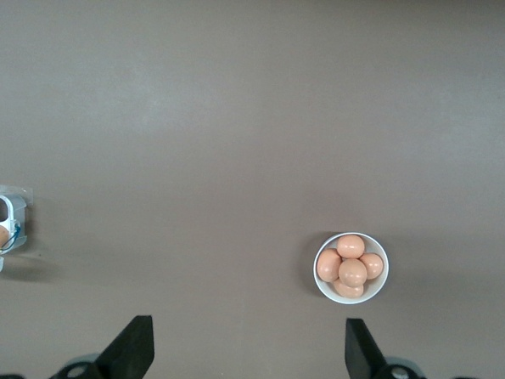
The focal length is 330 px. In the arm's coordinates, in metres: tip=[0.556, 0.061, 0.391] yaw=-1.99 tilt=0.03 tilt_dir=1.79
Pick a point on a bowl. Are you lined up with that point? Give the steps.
Bowl: at (372, 286)
Going straight down, the gripper lands at: (270, 209)
Gap right in the picture ~ 0.162 m
Gap up in the picture ~ -0.121 m
Picture right, in the arm's axes = (cos(yaw), sin(yaw)) = (cos(-1.99), sin(-1.99)) = (-0.407, -0.913)
Picture up, in the arm's axes = (-sin(yaw), cos(yaw)) = (0.913, -0.407)
Move = gap right * picture right + gap up * picture up = 0.162 * (-0.407, -0.913) + (-0.121) * (0.913, -0.407) = (-0.176, -0.099) m
Goal = tip + move = (0.556, 0.061) + (-0.176, -0.099) = (0.380, -0.038) m
Length of the move = sqrt((-0.176)**2 + (-0.099)**2) = 0.202 m
Lined up (within 0.02 m)? 0.202 >= 0.02, so no
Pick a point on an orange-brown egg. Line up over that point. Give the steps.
Orange-brown egg: at (372, 261)
Going straight down, the gripper lands at: (270, 209)
Gap right in the picture ~ 0.159 m
Gap up in the picture ~ -0.076 m
Picture right, in the arm's axes = (cos(yaw), sin(yaw)) = (cos(-1.99), sin(-1.99)) = (-0.407, -0.913)
Picture up, in the arm's axes = (-sin(yaw), cos(yaw)) = (0.913, -0.407)
Move = gap right * picture right + gap up * picture up = 0.159 * (-0.407, -0.913) + (-0.076) * (0.913, -0.407) = (-0.134, -0.114) m
Goal = tip + move = (0.556, 0.061) + (-0.134, -0.114) = (0.422, -0.053) m
Length of the move = sqrt((-0.134)**2 + (-0.114)**2) = 0.176 m
Lined up before the move (within 0.02 m)? 0.176 >= 0.02, so no
